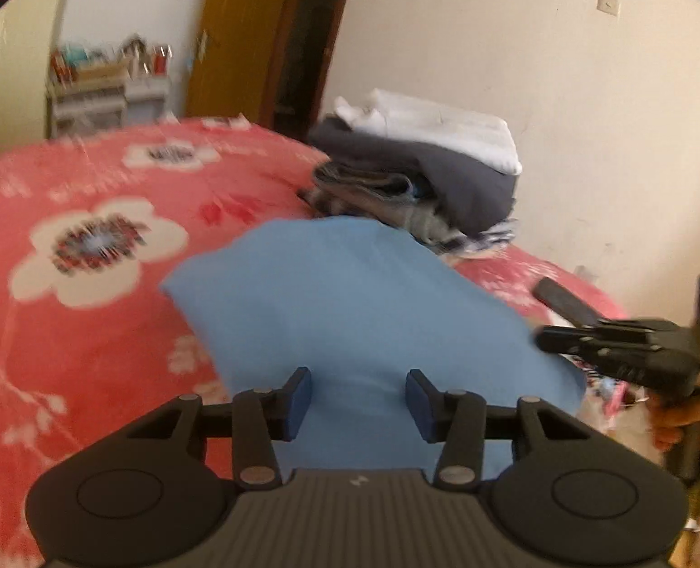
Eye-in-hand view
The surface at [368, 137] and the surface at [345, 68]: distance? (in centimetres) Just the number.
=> 168.3
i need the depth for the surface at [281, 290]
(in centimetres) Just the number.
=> 20.3
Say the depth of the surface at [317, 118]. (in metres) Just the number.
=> 1.910
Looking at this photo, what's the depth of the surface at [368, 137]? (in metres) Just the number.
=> 0.350
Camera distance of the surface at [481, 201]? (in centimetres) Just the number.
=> 33.0
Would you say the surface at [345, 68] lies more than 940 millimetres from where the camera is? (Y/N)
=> Y
